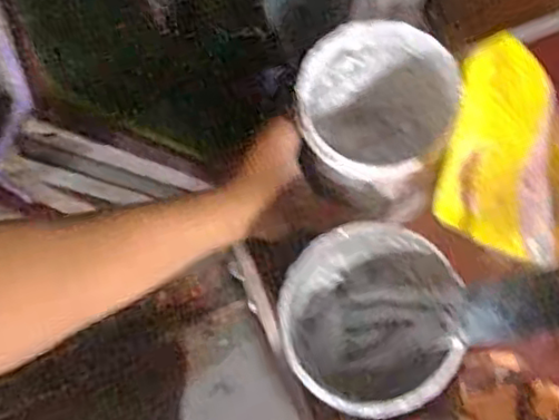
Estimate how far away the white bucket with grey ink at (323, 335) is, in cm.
42.9
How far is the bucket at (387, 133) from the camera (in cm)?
48.2
